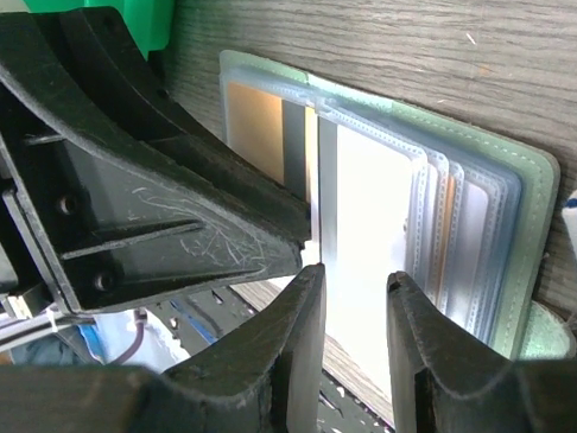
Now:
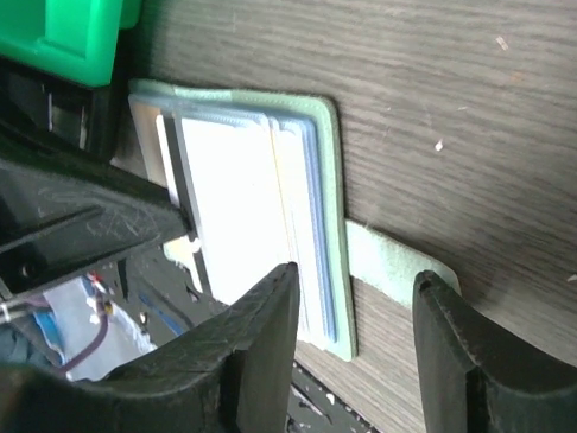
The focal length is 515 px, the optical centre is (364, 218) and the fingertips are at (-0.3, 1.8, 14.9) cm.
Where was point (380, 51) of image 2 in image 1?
[369, 53]
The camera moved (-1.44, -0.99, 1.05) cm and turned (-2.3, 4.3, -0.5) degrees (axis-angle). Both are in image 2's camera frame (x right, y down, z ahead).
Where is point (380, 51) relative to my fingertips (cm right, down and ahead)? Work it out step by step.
In image 1: (369, 53)
Lens distortion: small
With the camera's turn undone = (369, 53) rotated by (2.3, -4.3, 0.5) degrees = (332, 29)
Parallax in x = 332 - 380 = -48 px
Pixels from centre = 332 - 364 = -32 px
Depth = (focal length · move right - pixels from centre · move ahead) / parallax = (515 · (-1.44) - (-32) · 1.05) / (-48) = (-741.6 - (-33.6)) / (-48) = -708 / (-48) = 14.8 cm
Right of the camera = (x - centre x) · depth / focal length = (380 - 364) · 14.8 / 515 = 0.5 cm
Down from the camera = (y - centre y) · depth / focal length = (51 - 218) · 14.8 / 515 = -4.8 cm
From the fingertips = (right, down, depth) - fingertips = (0.5, -4.8, 14.8) - (-0.3, 1.8, 14.9) = (0.8, -6.6, -0.1) cm
Is that point where the fingertips would close? no
